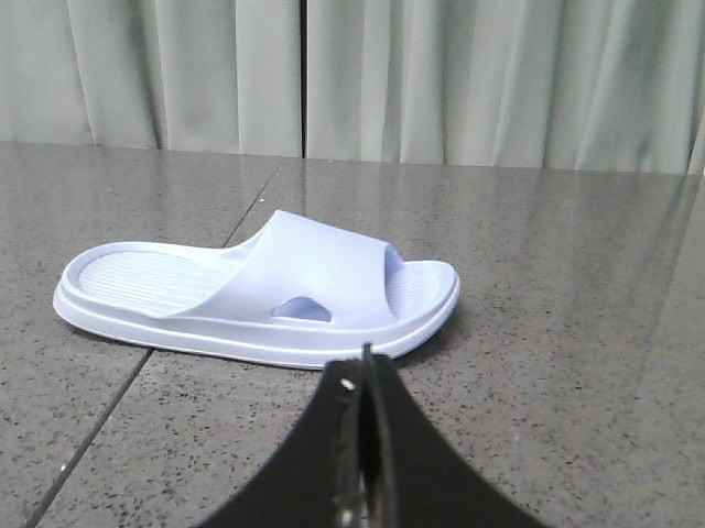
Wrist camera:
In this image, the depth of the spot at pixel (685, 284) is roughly 0.408 m.
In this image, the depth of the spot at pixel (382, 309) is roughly 0.291 m.
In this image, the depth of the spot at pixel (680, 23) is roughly 0.657 m.
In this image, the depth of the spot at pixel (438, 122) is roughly 0.715 m.
